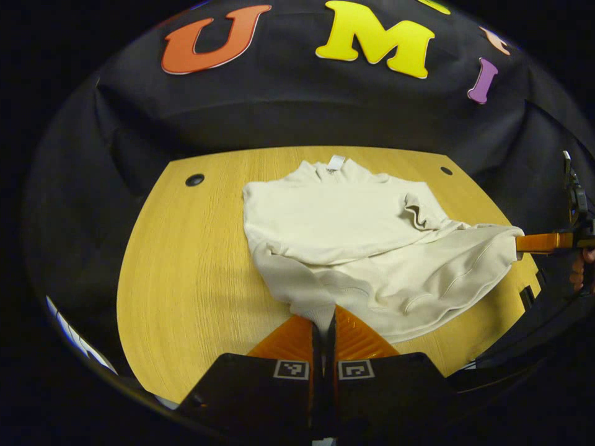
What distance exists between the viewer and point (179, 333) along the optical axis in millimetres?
200

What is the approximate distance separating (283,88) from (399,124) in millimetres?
391

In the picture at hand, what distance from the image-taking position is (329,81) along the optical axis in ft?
1.348

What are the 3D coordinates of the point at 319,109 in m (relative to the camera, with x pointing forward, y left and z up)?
(0.486, -0.050, 0.375)

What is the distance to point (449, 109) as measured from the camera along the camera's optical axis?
1.343 ft

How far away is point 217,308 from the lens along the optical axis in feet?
0.755

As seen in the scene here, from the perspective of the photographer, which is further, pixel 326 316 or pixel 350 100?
pixel 350 100

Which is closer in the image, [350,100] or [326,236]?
[326,236]

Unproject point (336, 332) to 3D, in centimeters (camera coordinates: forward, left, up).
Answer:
(9.6, -2.0, -7.2)

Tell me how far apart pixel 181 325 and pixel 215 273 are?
108 mm

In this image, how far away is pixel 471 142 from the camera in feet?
1.612

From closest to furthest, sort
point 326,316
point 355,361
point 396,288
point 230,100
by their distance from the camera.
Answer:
1. point 355,361
2. point 326,316
3. point 396,288
4. point 230,100

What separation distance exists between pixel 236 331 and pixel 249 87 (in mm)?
607

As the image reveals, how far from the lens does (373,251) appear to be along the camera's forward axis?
27.0cm

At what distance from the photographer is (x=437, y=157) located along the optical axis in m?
0.586

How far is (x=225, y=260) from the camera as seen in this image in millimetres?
285

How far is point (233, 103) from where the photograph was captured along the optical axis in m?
0.443

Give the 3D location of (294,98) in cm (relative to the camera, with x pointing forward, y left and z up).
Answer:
(45.3, 2.5, 39.2)

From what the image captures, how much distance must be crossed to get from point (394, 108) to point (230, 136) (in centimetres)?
51.9

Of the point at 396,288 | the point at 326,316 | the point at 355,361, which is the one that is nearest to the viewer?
the point at 355,361

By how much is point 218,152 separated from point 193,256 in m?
0.416

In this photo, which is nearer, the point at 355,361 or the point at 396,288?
the point at 355,361

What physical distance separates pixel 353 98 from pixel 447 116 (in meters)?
0.341
